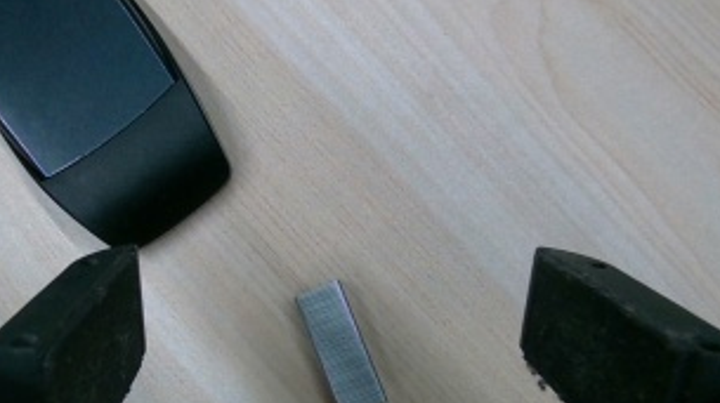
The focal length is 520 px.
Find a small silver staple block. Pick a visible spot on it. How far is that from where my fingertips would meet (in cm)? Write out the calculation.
Where the fingertips would meet: at (327, 272), depth: about 11.2 cm
Small silver staple block: at (345, 359), depth: about 13.5 cm
Forward = object depth - fingertip depth = 13.5 - 11.2 = 2.3 cm
Right of the fingertips: about 0.7 cm
Down from the fingertips: about 2.4 cm
Total distance = sqrt(forward^2 + right^2 + down^2) = sqrt(2.3^2 + 0.7^2 + 2.4^2) = 3.4 cm
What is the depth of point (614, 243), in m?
0.142
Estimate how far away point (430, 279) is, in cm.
14.3
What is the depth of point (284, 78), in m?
0.150
